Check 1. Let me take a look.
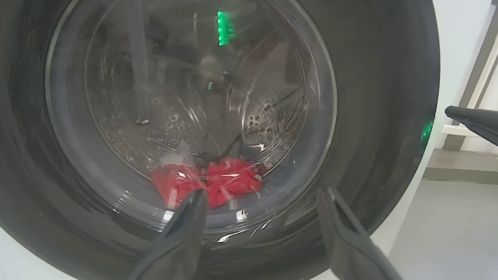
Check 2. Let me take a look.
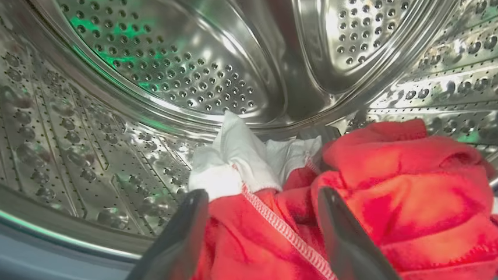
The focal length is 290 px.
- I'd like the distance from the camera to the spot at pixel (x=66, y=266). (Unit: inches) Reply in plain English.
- It's roughly 6.1 inches from the lens.
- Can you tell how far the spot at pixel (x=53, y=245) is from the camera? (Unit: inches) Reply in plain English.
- I'd say 6.3 inches.
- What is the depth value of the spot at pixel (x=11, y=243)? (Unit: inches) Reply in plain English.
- About 5.7 inches.
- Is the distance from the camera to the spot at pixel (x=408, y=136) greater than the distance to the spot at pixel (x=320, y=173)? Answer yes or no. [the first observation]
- No.
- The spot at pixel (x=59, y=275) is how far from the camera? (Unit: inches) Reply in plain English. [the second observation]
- The camera is 5.8 inches from the spot at pixel (x=59, y=275).
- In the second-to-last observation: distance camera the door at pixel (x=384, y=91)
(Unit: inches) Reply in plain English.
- Roughly 10.4 inches.
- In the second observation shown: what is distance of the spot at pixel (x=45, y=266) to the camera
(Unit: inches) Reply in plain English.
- 5.8 inches from the camera.
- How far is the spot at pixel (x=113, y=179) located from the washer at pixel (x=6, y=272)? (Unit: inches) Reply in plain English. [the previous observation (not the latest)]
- I'd say 7.3 inches.
